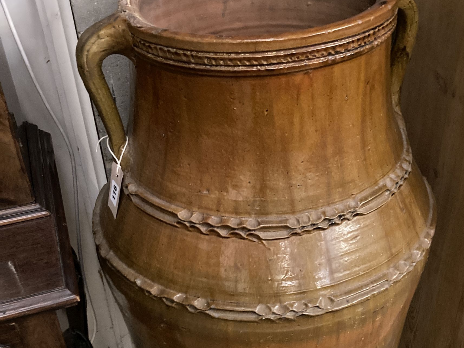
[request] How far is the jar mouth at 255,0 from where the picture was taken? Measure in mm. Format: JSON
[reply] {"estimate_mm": 1408}
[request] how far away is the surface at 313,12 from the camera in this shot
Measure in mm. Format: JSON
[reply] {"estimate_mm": 1387}
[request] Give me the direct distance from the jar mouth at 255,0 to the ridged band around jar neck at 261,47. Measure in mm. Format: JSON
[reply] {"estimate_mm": 414}
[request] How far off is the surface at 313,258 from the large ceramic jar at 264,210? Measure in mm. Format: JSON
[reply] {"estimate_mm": 101}
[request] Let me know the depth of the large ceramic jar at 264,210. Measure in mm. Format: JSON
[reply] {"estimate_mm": 1133}
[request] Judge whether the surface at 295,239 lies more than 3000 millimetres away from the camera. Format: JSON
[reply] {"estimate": false}
